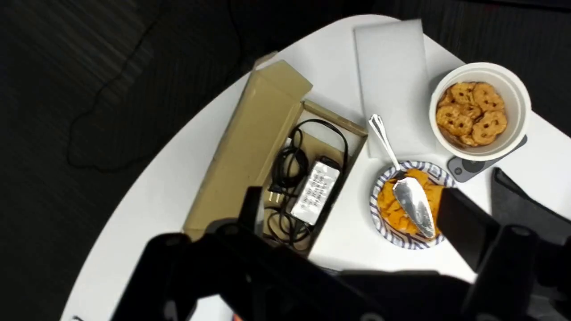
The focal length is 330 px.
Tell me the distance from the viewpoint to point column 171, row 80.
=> Estimated at 139.0 centimetres.
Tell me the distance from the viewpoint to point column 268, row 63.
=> Estimated at 45.6 centimetres.
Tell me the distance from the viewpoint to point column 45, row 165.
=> Estimated at 145.5 centimetres.
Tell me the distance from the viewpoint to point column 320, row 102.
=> Estimated at 58.5 centimetres.
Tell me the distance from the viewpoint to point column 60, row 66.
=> Estimated at 142.6 centimetres.
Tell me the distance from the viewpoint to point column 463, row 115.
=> Estimated at 53.4 centimetres.
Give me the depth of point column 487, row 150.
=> That's 53.6 centimetres.
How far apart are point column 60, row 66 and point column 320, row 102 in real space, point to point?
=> Roughly 137.7 centimetres.
